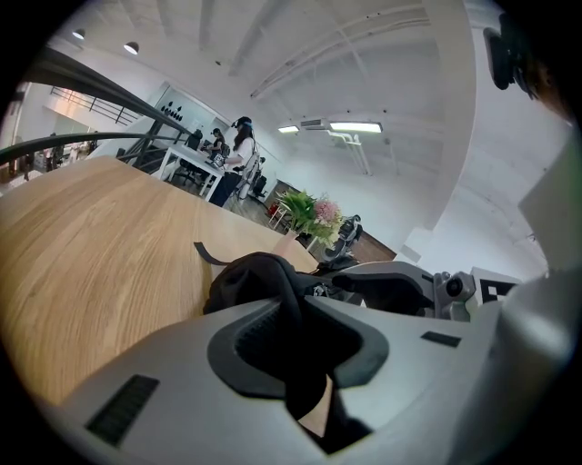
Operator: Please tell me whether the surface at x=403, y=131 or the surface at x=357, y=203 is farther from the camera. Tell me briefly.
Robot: The surface at x=357, y=203 is deeper.
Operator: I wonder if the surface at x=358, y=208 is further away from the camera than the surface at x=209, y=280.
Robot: yep
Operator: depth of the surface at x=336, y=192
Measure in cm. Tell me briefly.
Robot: Maybe 374 centimetres.
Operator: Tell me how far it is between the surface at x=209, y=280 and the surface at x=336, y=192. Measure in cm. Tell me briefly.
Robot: About 398 centimetres apart.
